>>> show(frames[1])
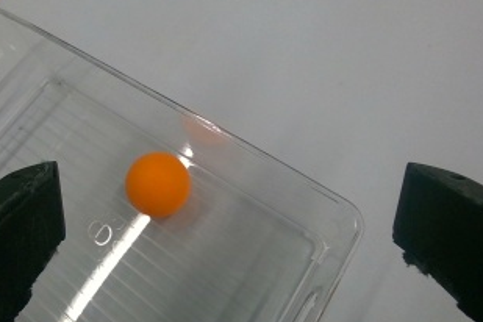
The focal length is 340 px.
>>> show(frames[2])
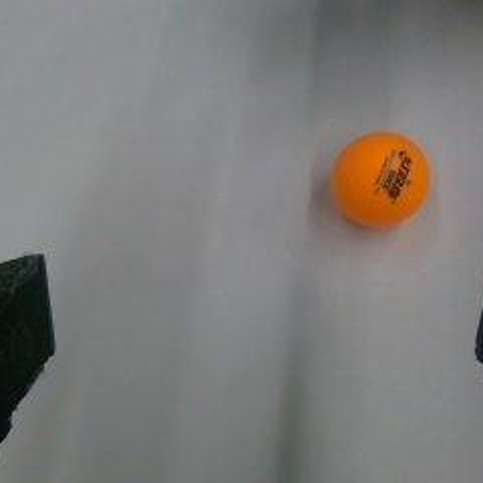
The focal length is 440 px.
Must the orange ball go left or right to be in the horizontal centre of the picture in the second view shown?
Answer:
Left
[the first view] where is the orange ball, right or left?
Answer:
Left
